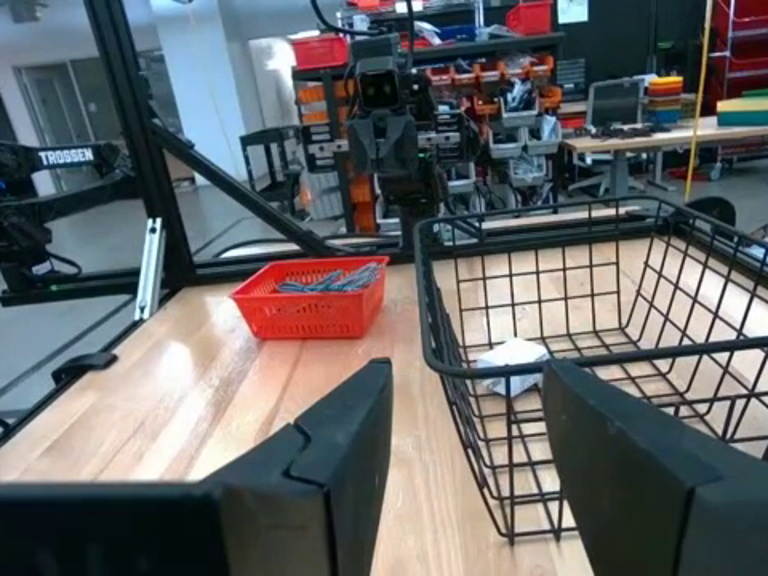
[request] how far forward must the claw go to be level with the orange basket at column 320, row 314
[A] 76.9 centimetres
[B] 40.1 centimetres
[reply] [B]
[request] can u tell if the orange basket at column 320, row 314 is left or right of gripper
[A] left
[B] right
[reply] [A]
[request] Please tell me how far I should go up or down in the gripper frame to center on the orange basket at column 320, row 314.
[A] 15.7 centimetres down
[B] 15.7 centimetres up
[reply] [A]
